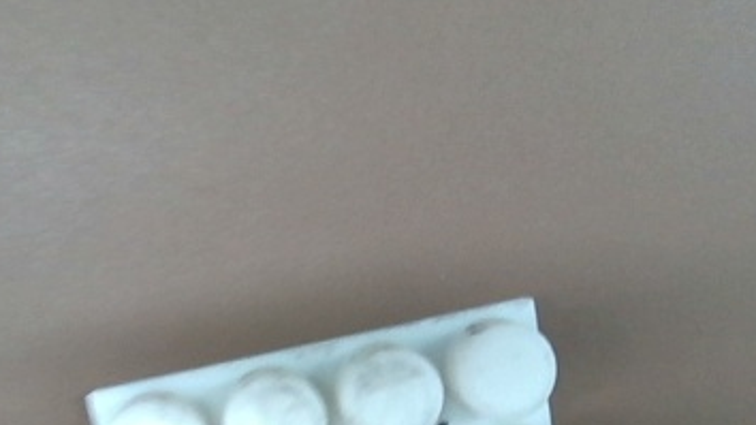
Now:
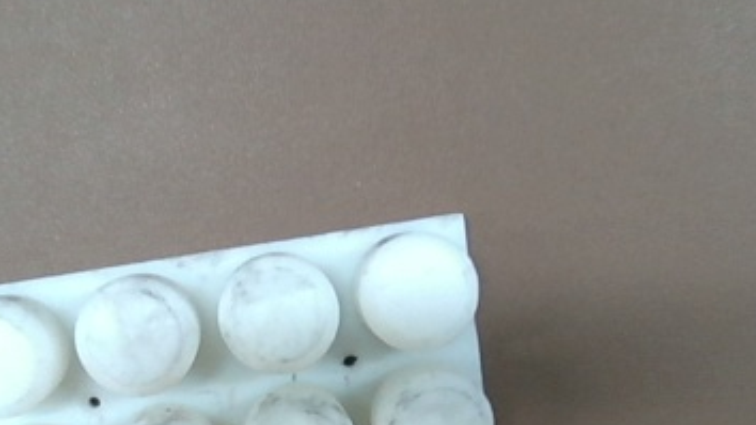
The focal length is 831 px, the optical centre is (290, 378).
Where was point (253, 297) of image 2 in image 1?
[373, 387]
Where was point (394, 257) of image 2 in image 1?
[488, 346]
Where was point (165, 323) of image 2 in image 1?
[301, 414]
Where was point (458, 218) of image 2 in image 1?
[529, 301]
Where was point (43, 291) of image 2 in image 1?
[187, 385]
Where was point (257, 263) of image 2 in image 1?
[375, 358]
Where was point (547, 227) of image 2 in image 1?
[603, 305]
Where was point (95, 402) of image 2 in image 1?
out of view
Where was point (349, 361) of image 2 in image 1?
out of view
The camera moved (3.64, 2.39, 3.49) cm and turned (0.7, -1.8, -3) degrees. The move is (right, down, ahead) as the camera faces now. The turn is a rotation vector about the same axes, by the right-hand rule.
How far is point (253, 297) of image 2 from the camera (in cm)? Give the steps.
Same point in image 1: (373, 387)
Lens distortion: small
Corrected for the turn = (373, 387) rotated by (-0.7, 1.8, 3) degrees = (399, 402)
Disparity in x = 399 - 253 = 146 px
Pixels from centre = 399 - 290 = 109 px
Depth = (focal length × move right - pixels from centre × move ahead) / disparity = (831 × 3.64 - 109 × 3.49) / 146 = (3024.84 - 380.41) / 146 = 2644.43 / 146 = 18.1 cm
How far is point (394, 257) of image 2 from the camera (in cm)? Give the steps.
Same point in image 1: (488, 346)
Lens distortion: small
Corrected for the turn = (488, 346) rotated by (-0.7, 1.8, 3) degrees = (517, 367)
Disparity in x = 517 - 394 = 123 px
Pixels from centre = 517 - 290 = 227 px
Depth = (focal length × move right - pixels from centre × move ahead) / disparity = (831 × 3.64 - 227 × 3.49) / 123 = (3024.84 - 792.23) / 123 = 2232.61 / 123 = 18.2 cm
